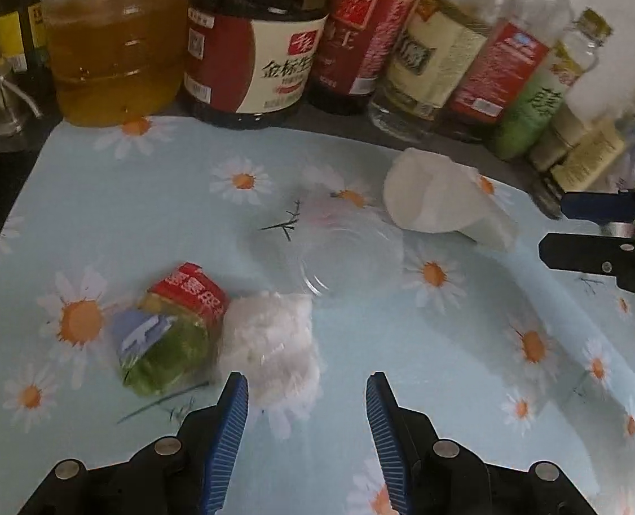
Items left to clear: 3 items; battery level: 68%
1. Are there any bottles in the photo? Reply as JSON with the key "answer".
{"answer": "yes"}
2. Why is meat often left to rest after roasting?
Resting helps the meat keep more of its juices when it is cut.
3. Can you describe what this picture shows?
A gripper's jaws reach over a light blue, flower-patterned surface holding a crumpled wrapper and other small items, with a row of bottles along the back.
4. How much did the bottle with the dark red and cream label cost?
The photo can't tell us what that bottle cost.
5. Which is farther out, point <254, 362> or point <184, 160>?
Point <184, 160>.
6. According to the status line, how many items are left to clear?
3 items
